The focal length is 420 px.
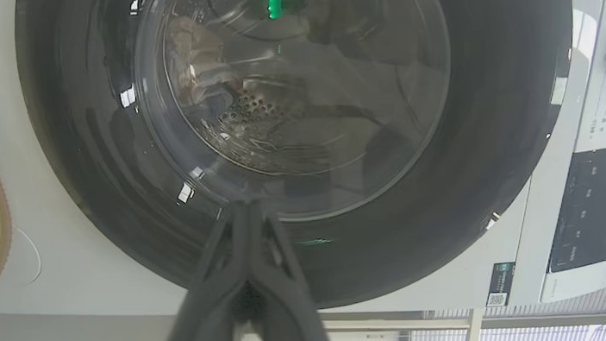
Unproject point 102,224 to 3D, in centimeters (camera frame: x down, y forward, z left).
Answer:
(5.6, 41.8, 20.7)

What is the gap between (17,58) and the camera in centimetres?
35.7

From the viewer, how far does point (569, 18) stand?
343 millimetres

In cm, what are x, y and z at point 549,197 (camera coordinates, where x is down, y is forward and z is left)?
(2.8, 46.0, -25.6)

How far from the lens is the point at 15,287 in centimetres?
52.4

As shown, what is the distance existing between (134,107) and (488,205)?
350mm

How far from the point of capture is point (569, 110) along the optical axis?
42.0 centimetres

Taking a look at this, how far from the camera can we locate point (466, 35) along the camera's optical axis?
1.225ft

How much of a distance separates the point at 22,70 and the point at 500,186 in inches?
17.84

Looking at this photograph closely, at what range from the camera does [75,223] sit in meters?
0.478

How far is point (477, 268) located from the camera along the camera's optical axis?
49.7 centimetres

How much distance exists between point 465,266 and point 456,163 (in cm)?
14.8

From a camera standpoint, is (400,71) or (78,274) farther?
(78,274)

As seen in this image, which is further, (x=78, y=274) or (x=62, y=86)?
(x=78, y=274)

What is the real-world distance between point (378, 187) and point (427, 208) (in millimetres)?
51

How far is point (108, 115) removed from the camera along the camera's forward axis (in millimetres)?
384

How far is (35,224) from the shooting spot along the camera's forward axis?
479 millimetres

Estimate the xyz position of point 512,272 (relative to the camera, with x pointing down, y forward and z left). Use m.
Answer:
(0.116, 0.501, -0.238)

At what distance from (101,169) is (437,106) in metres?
0.329

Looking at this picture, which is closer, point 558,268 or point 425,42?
point 425,42

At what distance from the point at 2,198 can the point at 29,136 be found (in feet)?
0.257
